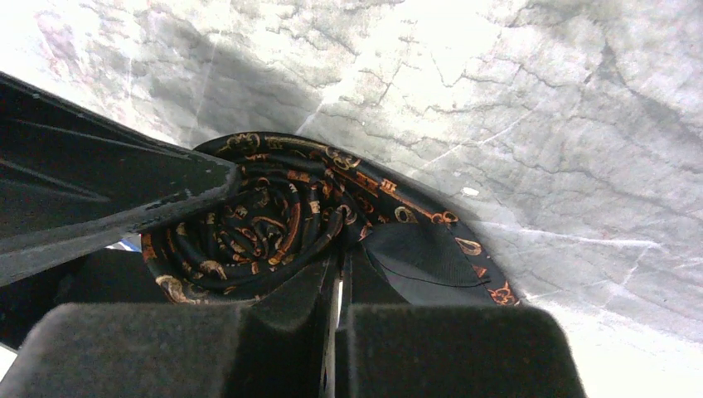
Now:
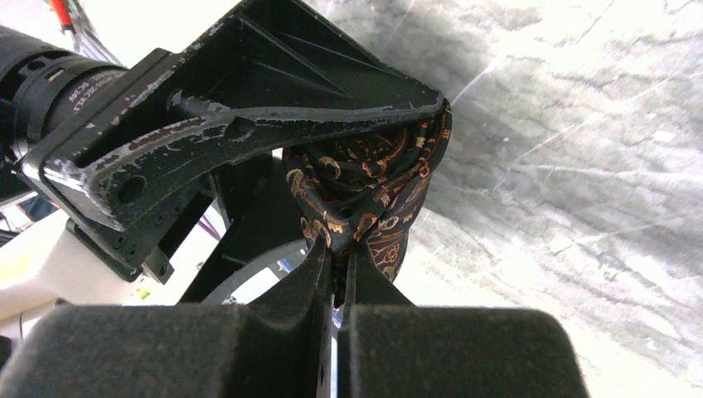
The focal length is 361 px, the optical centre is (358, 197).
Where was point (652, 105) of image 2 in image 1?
[454, 165]
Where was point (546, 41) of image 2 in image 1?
[351, 101]
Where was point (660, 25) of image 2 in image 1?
[442, 96]
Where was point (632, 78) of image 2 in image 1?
[432, 140]
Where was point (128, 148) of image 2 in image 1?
out of view
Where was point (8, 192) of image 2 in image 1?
out of view
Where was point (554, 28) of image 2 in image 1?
[354, 89]
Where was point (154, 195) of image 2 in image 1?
moved
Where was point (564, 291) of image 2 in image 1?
hidden
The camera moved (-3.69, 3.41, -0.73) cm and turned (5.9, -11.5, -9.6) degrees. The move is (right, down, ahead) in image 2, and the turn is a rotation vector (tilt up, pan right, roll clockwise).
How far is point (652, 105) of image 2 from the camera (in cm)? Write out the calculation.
In image 1: (454, 165)
Lens distortion: small
Corrected for the turn = (454, 165) rotated by (-5.9, 11.5, 9.6) degrees = (538, 225)
Shift in y = 225 - 105 = 120 px
Pixels from centre = 225 - 197 = 28 px
Depth = (focal length * move down - pixels from centre * move ahead) / shift = (361 * 3.41 - 28 * (-0.73)) / 120 = (1231.01 - (-20.44)) / 120 = 1251.45 / 120 = 10.4 cm
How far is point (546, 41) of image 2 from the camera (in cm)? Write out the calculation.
In image 1: (351, 101)
Lens distortion: small
Corrected for the turn = (351, 101) rotated by (-5.9, 11.5, 9.6) degrees = (436, 145)
Shift in x = 436 - 546 = -110 px
Pixels from centre = 436 - 358 = 78 px
Depth = (focal length * move right - pixels from centre * move ahead) / shift = (361 * (-3.69) - 78 * (-0.73)) / (-110) = (-1332.09 - (-56.94)) / (-110) = -1275.15 / (-110) = 11.6 cm
